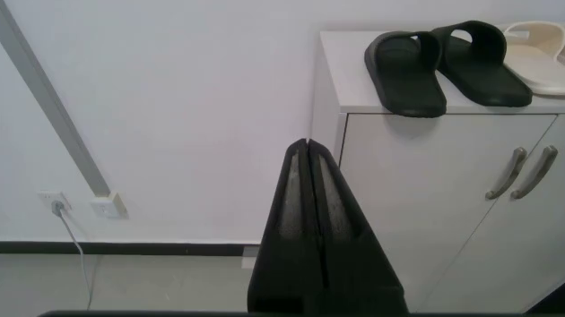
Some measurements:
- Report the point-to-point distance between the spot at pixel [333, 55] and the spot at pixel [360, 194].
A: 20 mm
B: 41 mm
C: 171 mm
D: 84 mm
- C
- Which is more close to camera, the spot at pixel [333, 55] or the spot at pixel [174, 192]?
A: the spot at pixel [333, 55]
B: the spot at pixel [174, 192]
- A
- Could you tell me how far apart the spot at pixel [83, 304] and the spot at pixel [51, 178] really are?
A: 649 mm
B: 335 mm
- B
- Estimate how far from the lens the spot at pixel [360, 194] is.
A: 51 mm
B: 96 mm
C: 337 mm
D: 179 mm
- C
